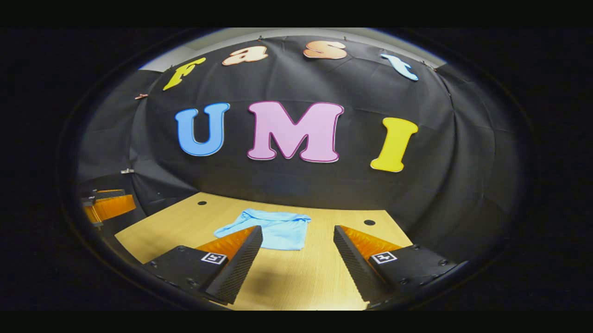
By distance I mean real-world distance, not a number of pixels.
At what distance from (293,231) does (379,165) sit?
485 millimetres

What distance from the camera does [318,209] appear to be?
27.68 inches

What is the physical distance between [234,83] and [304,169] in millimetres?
556

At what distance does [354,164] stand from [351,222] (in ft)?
1.02

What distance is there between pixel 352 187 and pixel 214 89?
2.758ft

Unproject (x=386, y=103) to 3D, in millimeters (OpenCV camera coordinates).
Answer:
(353, -332, 378)

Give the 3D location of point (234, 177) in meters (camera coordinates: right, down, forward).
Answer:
(-0.314, 0.001, 0.655)

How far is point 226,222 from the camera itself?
1.797ft

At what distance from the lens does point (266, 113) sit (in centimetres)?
47.4

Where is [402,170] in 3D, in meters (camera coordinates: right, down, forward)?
(0.507, -0.040, 0.523)

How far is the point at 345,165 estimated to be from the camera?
0.56 m

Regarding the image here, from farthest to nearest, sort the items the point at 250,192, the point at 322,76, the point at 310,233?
the point at 250,192, the point at 310,233, the point at 322,76

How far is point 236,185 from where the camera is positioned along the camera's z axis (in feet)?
2.24

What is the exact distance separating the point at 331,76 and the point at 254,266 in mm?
784

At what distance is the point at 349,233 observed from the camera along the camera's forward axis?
0.12 m

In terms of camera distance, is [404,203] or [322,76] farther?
[404,203]

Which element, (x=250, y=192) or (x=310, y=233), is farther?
(x=250, y=192)

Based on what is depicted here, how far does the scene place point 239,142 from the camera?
1.813 feet

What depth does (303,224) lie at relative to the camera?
586 mm

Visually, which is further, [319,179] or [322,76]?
[319,179]

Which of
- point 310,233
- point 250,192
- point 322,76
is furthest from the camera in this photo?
point 250,192

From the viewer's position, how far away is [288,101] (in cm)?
44.0

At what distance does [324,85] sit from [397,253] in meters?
0.55
